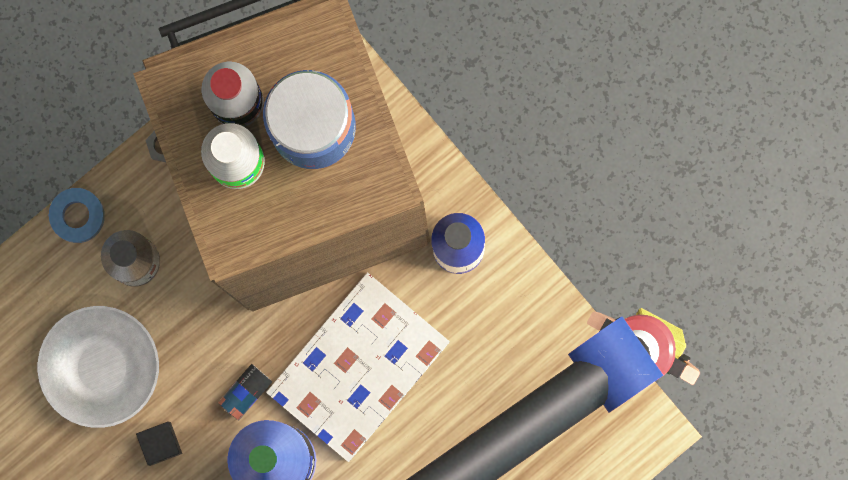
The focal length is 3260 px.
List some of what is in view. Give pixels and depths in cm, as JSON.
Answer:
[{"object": "battery", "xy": [245, 392], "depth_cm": 382.5}]

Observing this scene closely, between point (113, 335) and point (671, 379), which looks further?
point (671, 379)

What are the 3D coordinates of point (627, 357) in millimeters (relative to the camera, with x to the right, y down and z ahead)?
(206, 119, 3300)

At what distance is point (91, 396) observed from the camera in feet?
12.649

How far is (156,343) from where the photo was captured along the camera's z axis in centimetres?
386.3

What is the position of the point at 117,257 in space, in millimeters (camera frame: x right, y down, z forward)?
(-352, 20, 3734)

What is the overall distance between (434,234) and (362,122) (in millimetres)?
433

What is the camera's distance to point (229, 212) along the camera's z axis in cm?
330.7

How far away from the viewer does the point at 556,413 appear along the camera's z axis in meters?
3.284

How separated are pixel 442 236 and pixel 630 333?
440 mm

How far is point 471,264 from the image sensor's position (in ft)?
12.328

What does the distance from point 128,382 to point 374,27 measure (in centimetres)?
91.3

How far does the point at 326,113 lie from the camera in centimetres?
317.4

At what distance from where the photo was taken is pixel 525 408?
328.4cm

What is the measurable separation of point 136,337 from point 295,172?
1.983 feet

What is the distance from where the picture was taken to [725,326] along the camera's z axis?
4550 millimetres

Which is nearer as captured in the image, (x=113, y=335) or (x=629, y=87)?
(x=113, y=335)

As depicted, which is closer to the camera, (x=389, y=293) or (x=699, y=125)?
(x=389, y=293)
